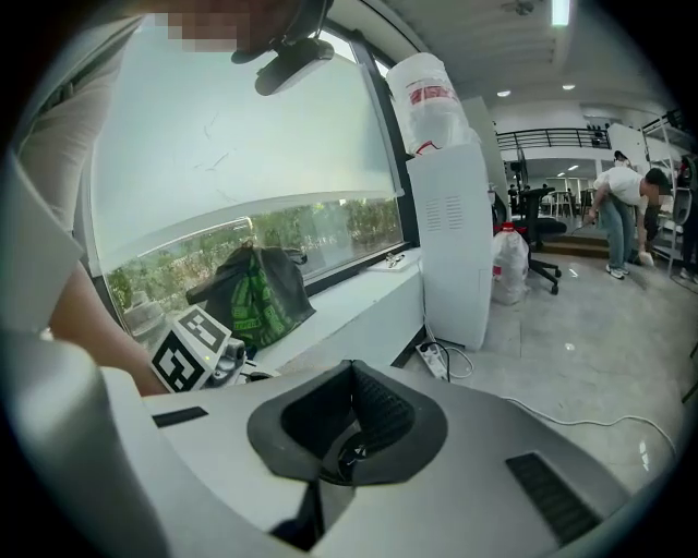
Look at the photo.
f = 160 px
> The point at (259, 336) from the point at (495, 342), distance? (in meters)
0.989 meters
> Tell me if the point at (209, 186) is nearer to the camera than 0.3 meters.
no
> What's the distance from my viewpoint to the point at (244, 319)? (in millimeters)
359 millimeters
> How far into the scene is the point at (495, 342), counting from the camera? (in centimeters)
62.1 centimeters
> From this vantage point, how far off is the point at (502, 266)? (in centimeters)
82.1 centimeters
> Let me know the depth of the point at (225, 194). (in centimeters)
47.3 centimeters
